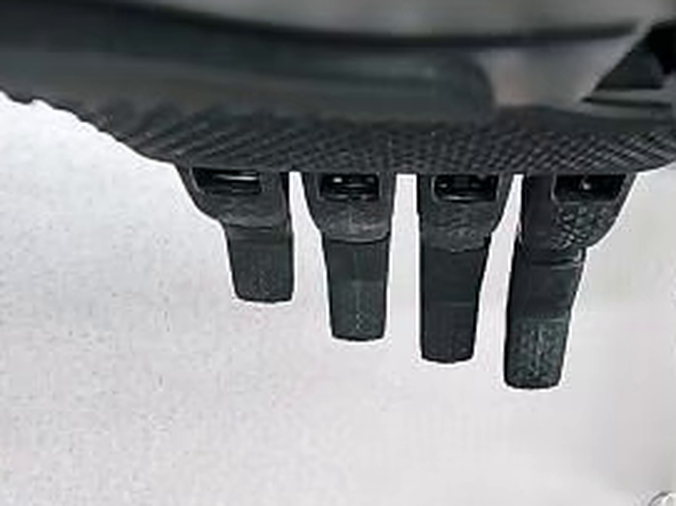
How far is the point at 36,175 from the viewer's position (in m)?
0.579

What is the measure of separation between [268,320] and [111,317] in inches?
7.18

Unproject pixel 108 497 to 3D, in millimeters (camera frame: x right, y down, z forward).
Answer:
(-201, 213, 648)

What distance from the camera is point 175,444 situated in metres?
0.698

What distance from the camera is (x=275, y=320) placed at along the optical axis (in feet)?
2.563

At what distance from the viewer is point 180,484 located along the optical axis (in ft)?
2.320

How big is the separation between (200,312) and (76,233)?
14.1 cm

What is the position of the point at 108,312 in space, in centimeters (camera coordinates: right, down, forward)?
(-18.6, 5.0, 63.3)

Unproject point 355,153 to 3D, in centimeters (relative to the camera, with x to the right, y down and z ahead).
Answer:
(0.2, -1.1, 8.7)

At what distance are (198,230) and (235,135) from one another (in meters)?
0.618

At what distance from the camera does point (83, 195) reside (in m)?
0.606

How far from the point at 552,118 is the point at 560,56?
2.1 centimetres

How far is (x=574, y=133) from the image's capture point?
80mm

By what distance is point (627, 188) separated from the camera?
11.7 cm

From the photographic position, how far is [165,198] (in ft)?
2.177

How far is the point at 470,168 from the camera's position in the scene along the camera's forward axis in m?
0.093
